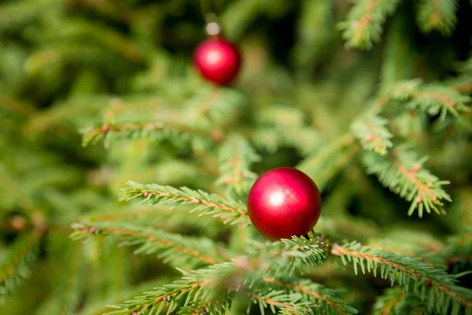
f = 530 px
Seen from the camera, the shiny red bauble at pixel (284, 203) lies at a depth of 27.0cm.
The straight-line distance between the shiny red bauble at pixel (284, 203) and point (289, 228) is 1.4cm.
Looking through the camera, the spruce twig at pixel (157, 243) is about 30.6cm away.
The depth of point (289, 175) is 27.9cm.
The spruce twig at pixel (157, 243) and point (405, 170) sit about 15.0cm from each other.
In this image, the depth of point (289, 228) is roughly 27.4cm.
